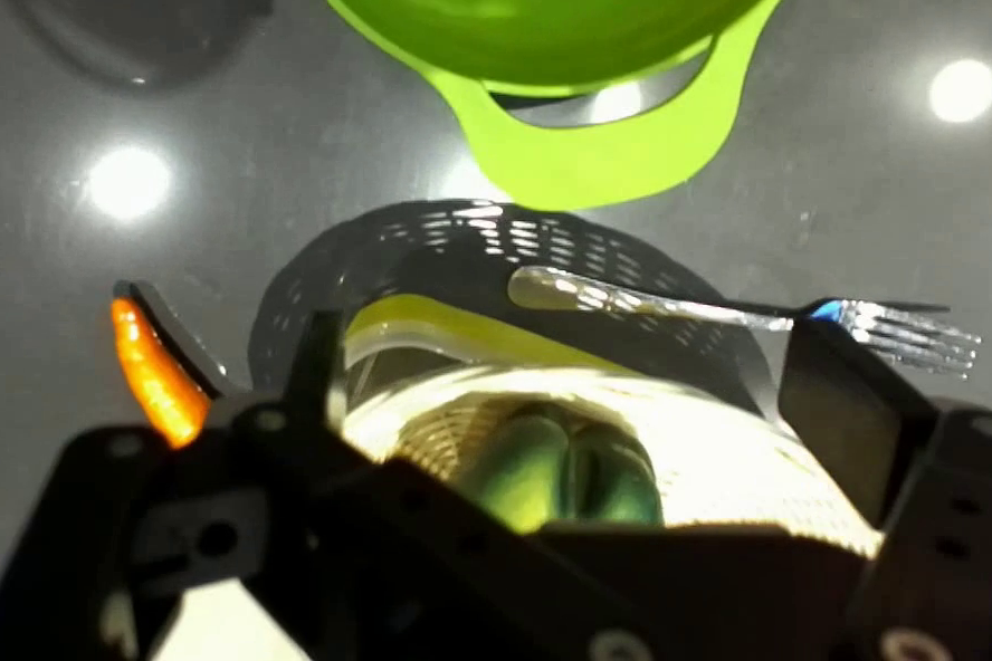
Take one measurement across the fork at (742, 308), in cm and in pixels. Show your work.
Physical span ~ 21.9 cm
Opposite edges: (513, 272), (978, 347)
Span in the image = sqrt((978 - 513)**2 + (347 - 272)**2) = 471 px
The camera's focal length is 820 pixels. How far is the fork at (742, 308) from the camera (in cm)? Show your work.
Distance = focal length * physical span / span in the image = 820 * 21.9 / 471 = 38.1 cm
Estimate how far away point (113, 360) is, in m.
0.380
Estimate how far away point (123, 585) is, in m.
0.084
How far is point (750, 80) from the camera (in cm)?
33.9
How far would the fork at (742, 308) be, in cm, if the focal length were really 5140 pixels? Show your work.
Distance = focal length * physical span / span in the image = 5140 * 21.9 / 471 = 239.0 cm
